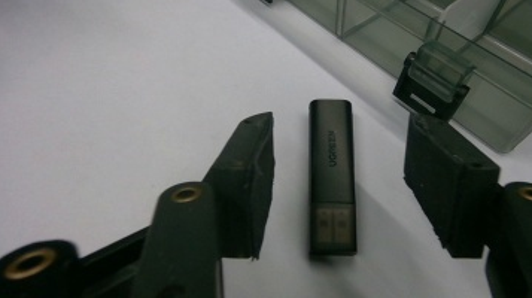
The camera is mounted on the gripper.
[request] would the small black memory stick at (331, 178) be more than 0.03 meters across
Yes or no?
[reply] no
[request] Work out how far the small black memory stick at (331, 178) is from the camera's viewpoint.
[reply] Around 11.7 centimeters.
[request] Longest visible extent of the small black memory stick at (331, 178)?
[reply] Roughly 6.0 centimeters.
